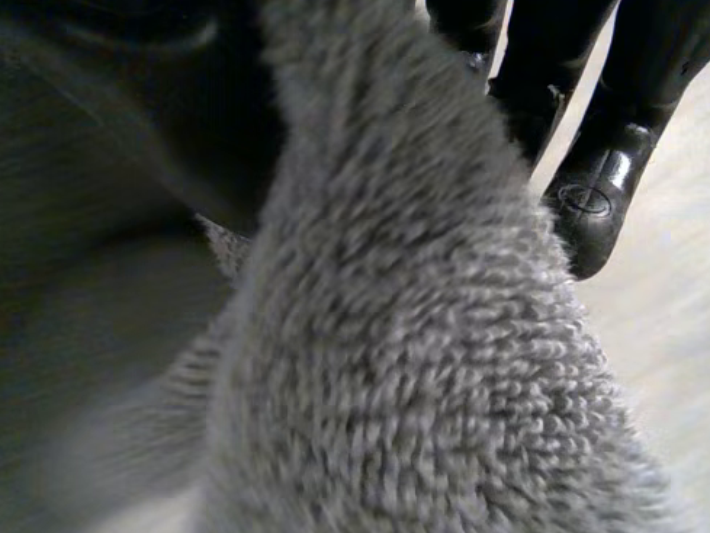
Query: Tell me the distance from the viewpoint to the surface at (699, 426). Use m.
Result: about 0.629 metres
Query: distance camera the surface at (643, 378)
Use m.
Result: about 0.646 metres
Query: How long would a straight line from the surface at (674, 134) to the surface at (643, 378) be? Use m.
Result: about 0.343 metres
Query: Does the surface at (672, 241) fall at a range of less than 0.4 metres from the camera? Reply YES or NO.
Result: NO
